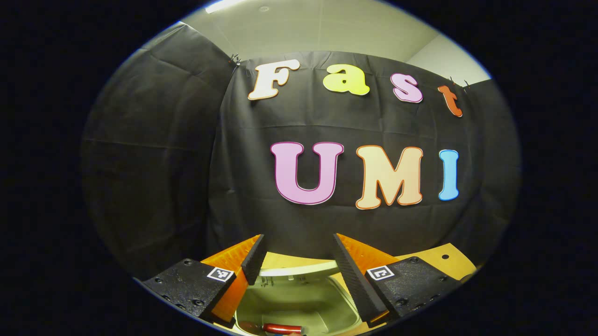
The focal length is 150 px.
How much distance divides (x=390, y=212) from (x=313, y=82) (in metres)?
0.754

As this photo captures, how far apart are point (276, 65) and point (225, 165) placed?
67.4 centimetres

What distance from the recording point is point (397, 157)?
51.4cm

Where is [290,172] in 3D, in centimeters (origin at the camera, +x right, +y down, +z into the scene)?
(-3.2, 1.3, 60.5)

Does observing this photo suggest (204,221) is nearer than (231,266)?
No

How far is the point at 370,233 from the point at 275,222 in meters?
0.440

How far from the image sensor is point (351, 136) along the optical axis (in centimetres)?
55.2

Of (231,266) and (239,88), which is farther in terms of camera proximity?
(239,88)

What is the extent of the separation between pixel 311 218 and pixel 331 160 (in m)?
0.290

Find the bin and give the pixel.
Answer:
(299, 304)

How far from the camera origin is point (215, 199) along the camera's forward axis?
2.125 feet

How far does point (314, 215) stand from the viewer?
599 millimetres

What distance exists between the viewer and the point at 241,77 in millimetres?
643

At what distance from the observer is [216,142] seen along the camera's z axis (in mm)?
643

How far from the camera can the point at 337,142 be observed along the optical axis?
56.2cm

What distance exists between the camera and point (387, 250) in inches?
21.13

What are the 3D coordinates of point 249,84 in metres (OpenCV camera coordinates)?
(-0.263, -0.521, 0.638)

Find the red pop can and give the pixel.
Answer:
[280, 328]

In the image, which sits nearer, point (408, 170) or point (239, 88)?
point (408, 170)
